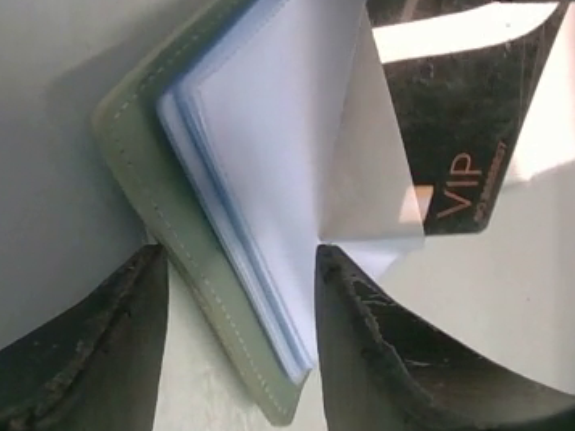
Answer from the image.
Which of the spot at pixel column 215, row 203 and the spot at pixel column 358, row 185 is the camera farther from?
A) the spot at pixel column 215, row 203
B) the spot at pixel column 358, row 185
B)
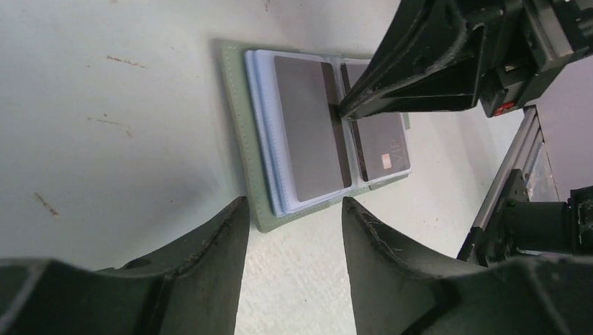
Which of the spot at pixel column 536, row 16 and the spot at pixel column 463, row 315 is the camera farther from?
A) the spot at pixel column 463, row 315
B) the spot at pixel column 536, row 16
B)
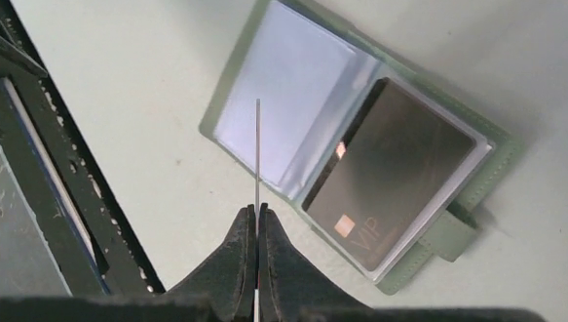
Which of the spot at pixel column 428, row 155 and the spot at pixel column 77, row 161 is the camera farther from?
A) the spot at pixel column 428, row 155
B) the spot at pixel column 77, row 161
B)
